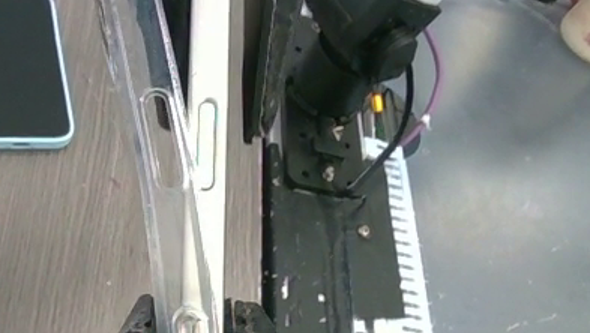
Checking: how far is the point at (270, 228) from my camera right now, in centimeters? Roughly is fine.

49

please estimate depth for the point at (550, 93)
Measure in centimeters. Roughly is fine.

75

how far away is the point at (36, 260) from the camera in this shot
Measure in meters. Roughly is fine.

0.40

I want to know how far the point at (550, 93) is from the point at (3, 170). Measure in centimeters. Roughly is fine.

58

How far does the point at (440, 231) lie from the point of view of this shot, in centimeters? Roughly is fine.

56

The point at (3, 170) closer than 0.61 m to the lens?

Yes.

